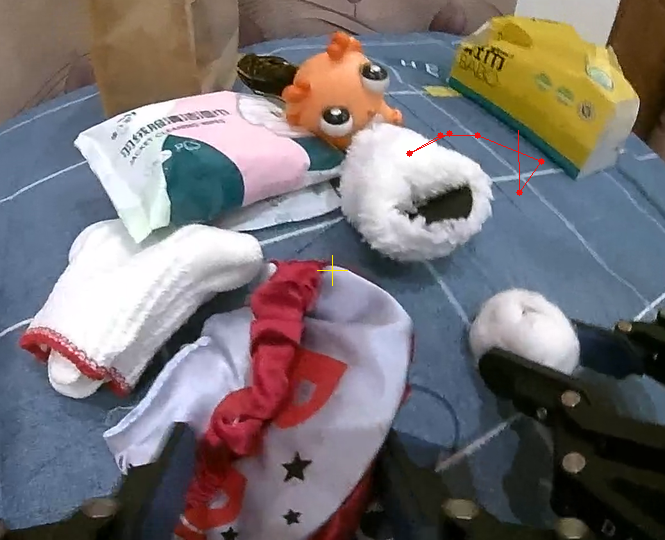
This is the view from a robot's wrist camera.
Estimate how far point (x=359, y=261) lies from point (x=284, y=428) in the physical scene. A string stretched from point (x=284, y=428) to point (x=359, y=261) would measure 0.09 m.
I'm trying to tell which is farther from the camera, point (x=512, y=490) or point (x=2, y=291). As for point (x=512, y=490) and point (x=2, y=291), the farther away is point (x=2, y=291).
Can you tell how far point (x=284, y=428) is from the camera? In this image, the depth of point (x=284, y=428) is roughly 0.10 m.
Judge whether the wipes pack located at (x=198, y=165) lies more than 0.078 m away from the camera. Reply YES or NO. YES
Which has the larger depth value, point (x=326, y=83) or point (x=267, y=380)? Measured from the camera, the farther of point (x=326, y=83) and point (x=267, y=380) is point (x=326, y=83).
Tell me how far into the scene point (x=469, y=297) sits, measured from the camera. The distance between the lens and point (x=469, y=297) is 0.18 m.
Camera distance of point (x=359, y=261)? Along the camera's viewing axis, point (x=359, y=261) is 0.18 m out.
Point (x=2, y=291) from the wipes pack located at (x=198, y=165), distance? Point (x=2, y=291) and the wipes pack located at (x=198, y=165) are 0.13 m apart.
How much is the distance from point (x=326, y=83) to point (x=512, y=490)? Point (x=326, y=83) and point (x=512, y=490) sit about 0.19 m from each other.
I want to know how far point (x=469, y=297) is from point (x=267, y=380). The segment joining point (x=469, y=297) and point (x=267, y=380) has a length of 0.11 m.
